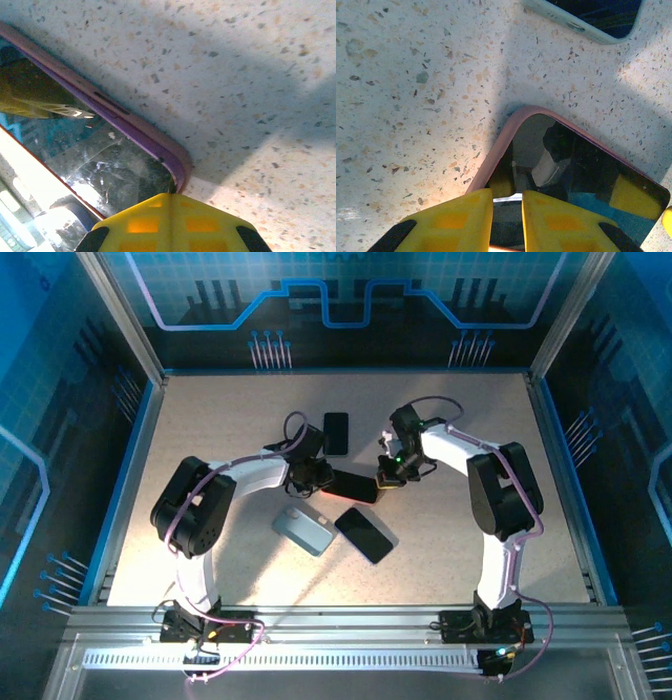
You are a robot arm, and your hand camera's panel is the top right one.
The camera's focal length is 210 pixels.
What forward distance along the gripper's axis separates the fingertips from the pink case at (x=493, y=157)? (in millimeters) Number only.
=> 8
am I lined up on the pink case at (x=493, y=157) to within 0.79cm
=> No
